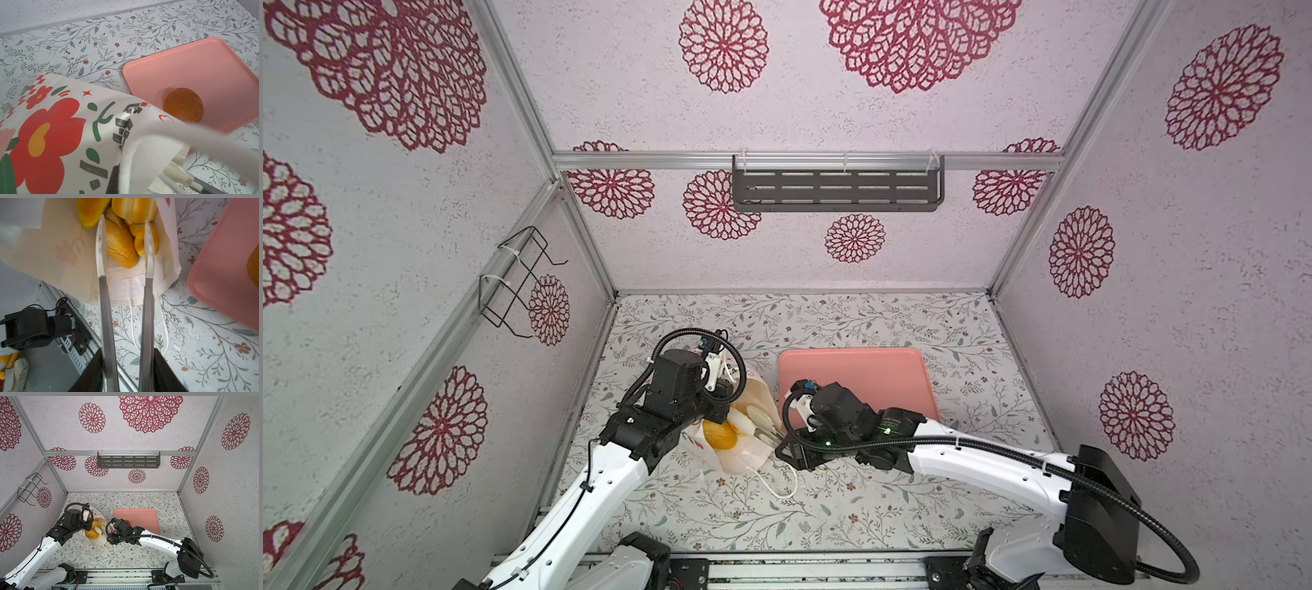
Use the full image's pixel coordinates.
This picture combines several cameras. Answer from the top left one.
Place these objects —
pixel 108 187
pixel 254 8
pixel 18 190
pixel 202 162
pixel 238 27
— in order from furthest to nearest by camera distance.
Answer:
pixel 254 8, pixel 238 27, pixel 202 162, pixel 18 190, pixel 108 187

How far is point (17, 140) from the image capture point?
0.485 ft

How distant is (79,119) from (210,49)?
19.32 inches

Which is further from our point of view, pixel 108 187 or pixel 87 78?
pixel 87 78

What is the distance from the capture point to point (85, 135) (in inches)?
5.36

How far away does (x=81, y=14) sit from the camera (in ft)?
1.584

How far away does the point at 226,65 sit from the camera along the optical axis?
442mm

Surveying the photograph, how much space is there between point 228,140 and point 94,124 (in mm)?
355

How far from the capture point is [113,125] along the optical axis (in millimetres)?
135

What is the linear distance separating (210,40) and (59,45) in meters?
0.510

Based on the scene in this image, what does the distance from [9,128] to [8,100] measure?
7.98 inches

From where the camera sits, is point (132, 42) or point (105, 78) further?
point (132, 42)

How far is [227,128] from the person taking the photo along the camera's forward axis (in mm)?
350

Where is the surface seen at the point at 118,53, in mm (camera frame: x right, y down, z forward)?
(-38, -130, 416)

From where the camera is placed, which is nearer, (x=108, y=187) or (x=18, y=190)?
(x=108, y=187)

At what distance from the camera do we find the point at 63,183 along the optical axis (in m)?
0.117

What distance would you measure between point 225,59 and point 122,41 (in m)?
0.347

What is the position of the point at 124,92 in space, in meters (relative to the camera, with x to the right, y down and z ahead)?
(-0.015, -0.012, 0.361)

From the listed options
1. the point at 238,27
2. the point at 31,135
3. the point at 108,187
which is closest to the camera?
the point at 108,187

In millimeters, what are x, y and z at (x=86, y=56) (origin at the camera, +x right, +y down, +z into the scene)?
(-134, -116, 396)

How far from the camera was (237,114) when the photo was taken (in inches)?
14.61

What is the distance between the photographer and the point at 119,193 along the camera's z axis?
6.5 cm

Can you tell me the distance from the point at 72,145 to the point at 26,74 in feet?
1.072
